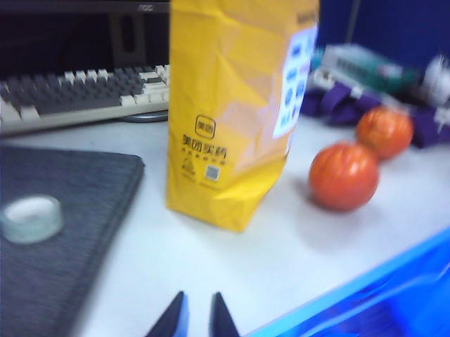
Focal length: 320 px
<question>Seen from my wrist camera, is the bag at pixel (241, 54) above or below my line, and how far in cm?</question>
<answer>I'd say 3.8 centimetres up.</answer>
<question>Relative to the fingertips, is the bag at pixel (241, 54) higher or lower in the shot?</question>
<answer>The bag at pixel (241, 54) is higher in the shot.</answer>
